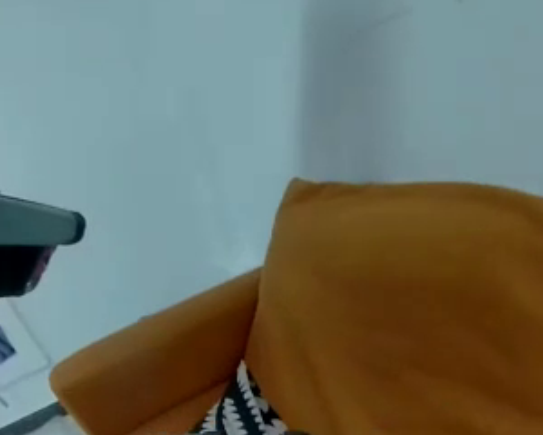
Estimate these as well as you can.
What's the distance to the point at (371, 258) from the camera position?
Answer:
I'd say 26.9 cm.
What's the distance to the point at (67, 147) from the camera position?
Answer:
I'd say 90.2 cm.
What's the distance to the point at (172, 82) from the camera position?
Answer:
I'd say 109.4 cm.
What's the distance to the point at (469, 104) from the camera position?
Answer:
I'd say 32.9 cm.
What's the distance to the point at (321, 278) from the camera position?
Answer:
I'd say 32.3 cm.
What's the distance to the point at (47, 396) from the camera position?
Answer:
I'd say 82.3 cm.
